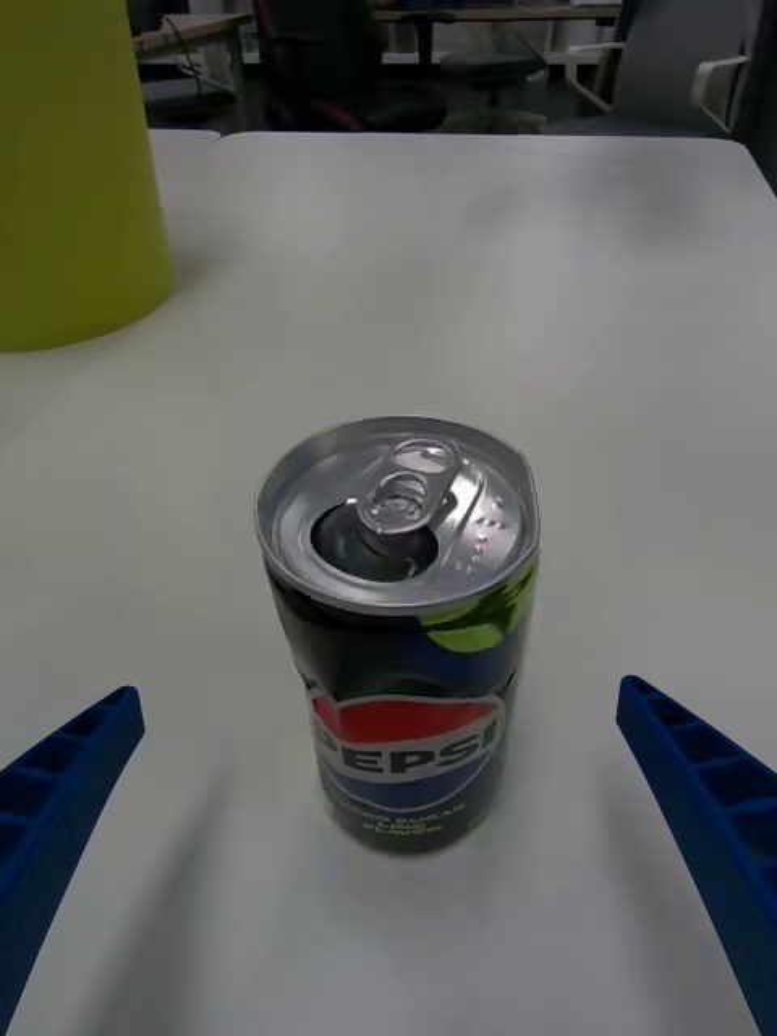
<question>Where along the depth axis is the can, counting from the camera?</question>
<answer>Measured from the camera, the can is 10.5 centimetres away.</answer>
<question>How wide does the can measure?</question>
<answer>For the can, the width is 4.7 centimetres.</answer>
